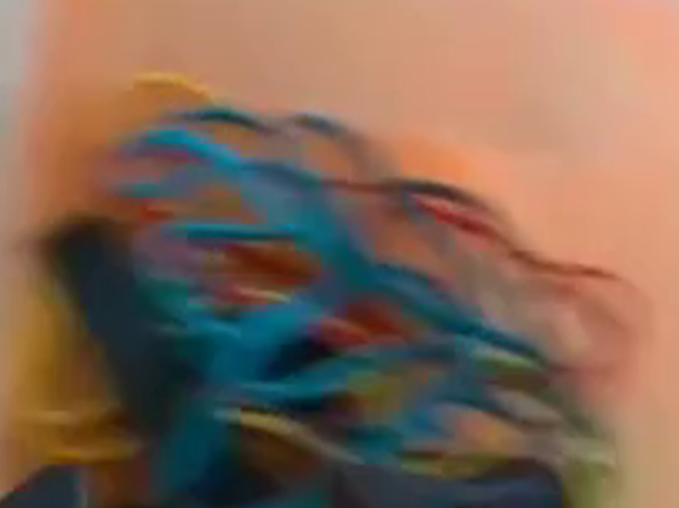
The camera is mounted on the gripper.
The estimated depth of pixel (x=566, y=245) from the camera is twenty-seven centimetres.
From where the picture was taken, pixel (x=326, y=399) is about twenty centimetres away.
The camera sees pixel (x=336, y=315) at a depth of twenty-one centimetres.
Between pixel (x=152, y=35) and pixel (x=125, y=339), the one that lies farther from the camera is pixel (x=152, y=35).
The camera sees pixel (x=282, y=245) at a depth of twenty-two centimetres.
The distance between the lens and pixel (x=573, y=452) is twenty-one centimetres.
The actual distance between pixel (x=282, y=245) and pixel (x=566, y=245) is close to eight centimetres.
